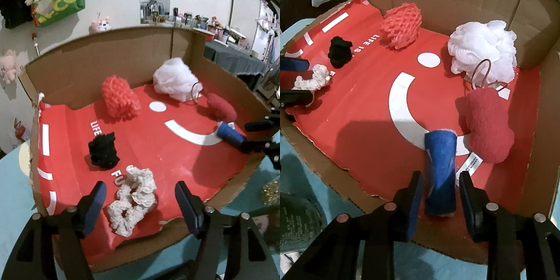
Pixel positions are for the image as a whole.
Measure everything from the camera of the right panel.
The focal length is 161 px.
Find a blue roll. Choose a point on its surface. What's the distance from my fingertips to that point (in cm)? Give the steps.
Where the fingertips would meet: pixel (440, 179), depth ≈ 12.9 cm
Blue roll: pixel (441, 169), depth ≈ 13.0 cm
Ahead = object depth - fingertip depth = 13.0 - 12.9 = 0.1 cm
Right of the fingertips ≈ 0.0 cm
Down from the fingertips ≈ -0.8 cm
Distance = sqrt(ahead^2 + right^2 + down^2) = sqrt(0.1^2 + 0.0^2 + (-0.8)^2) = 0.8 cm
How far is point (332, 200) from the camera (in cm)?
12.4
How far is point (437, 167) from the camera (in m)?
0.131
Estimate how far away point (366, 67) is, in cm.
19.0
